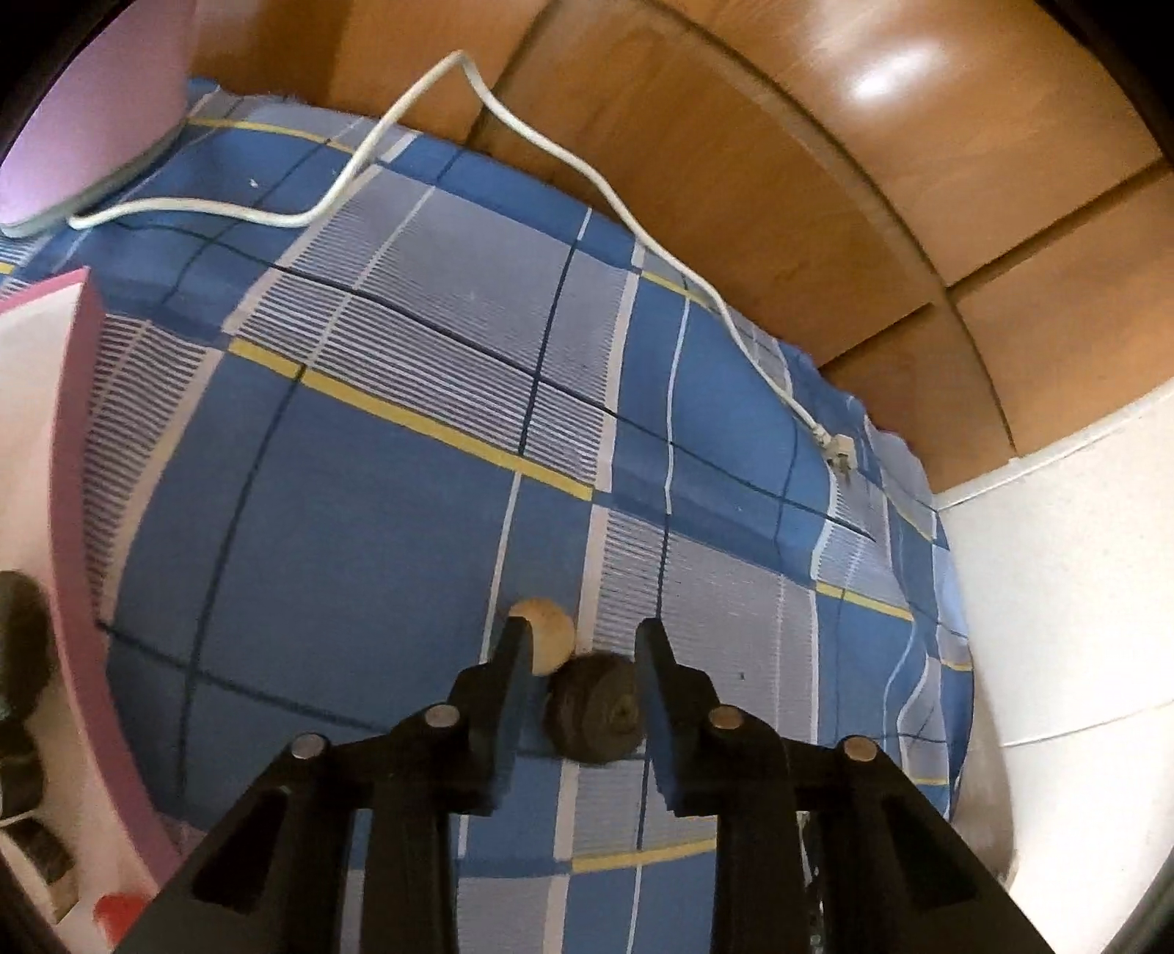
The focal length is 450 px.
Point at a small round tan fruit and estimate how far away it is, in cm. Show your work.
Location: (552, 627)
Edges: (532, 598), (560, 666)
Apparent span = √((560 - 532)² + (666 - 598)²) = 74 px
Actual span ≈ 2.4 cm
Distance = focal length · actual span / apparent span = 450 · 2.4 / 74 = 14.6 cm
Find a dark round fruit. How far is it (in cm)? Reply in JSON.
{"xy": [593, 720], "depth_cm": 13.8}
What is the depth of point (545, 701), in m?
0.152
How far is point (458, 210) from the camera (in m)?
0.201
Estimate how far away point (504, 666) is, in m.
0.085
